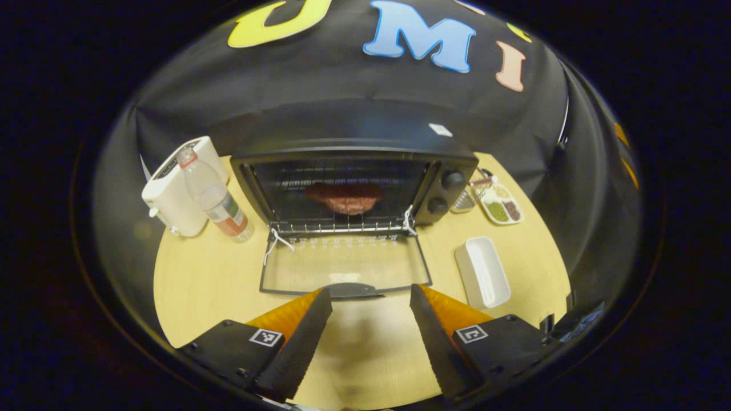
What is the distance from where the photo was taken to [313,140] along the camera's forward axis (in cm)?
20.3

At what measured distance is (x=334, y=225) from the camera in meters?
0.305

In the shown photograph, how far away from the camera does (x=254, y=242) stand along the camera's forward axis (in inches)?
12.04

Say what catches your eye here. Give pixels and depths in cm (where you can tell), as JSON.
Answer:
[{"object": "black electric toaster oven", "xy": [353, 177]}, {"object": "white rectangular tray", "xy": [482, 273], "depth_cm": 29.0}]

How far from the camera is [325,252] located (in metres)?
0.307

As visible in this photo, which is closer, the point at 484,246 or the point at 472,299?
the point at 472,299

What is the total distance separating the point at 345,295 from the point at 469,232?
0.301m

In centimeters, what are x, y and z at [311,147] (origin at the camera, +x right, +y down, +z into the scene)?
(-6.2, -8.1, 19.2)

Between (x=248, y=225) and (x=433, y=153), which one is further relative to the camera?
(x=248, y=225)

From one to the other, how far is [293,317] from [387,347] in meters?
0.212

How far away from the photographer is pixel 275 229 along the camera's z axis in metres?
0.291

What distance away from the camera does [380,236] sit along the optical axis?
33.8cm

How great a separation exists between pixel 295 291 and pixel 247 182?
0.199 metres

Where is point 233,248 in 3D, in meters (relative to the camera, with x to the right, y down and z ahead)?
(-0.265, 0.089, 0.291)

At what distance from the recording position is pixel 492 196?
0.422 m

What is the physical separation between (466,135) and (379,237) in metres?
0.559

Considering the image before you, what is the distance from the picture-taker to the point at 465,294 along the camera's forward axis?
0.877 ft

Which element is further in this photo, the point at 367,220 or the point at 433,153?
the point at 367,220
